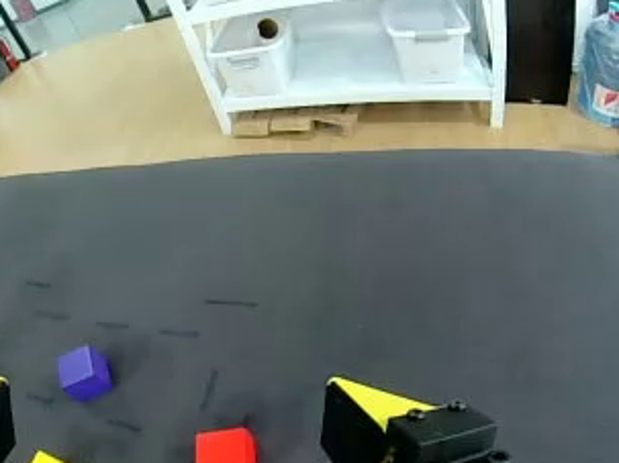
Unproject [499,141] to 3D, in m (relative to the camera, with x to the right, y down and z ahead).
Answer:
(0.734, -0.324, 1.494)

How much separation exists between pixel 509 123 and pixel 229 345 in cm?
159.8

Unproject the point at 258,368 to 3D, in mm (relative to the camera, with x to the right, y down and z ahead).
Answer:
(-33, 96, 294)

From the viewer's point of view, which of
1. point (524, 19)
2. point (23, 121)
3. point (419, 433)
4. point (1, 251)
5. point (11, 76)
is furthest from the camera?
point (11, 76)

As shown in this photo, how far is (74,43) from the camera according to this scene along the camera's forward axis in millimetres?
3596

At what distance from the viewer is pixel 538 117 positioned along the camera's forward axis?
1.549 meters

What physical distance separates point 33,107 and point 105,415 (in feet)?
10.678

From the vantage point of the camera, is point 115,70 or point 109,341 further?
point 115,70

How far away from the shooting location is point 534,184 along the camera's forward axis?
0.364m

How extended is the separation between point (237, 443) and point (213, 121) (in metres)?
1.896

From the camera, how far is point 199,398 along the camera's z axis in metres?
0.282

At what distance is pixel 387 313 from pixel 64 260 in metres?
0.326

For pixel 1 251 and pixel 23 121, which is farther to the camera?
pixel 23 121

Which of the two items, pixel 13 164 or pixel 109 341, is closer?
pixel 109 341

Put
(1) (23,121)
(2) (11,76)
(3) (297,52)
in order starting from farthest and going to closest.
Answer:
(2) (11,76)
(1) (23,121)
(3) (297,52)

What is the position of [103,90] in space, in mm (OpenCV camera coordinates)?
(-1329, -965, 2535)

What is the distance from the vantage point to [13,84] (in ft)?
10.773

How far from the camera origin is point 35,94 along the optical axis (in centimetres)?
287.5

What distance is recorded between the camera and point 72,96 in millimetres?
2607

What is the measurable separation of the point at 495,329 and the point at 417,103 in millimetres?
1581

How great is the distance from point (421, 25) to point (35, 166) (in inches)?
83.43

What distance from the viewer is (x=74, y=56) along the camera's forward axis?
3.260 m

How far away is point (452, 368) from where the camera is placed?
27.2 centimetres
